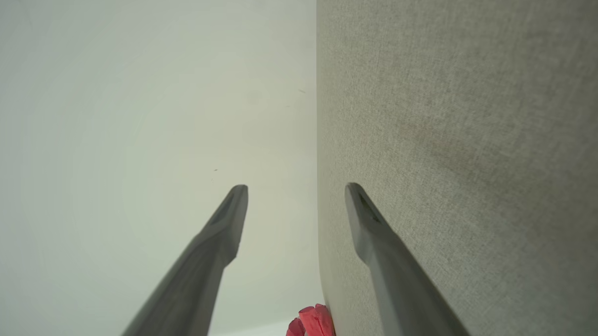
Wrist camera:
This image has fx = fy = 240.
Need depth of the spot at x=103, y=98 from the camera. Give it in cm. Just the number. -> 56.6
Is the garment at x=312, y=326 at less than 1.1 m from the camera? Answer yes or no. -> Yes.
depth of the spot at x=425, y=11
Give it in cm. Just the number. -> 12.1
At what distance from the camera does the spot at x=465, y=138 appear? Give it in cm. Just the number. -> 10.9
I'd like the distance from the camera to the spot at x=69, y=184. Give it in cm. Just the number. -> 67.0
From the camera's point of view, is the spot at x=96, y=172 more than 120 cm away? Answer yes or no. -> No.
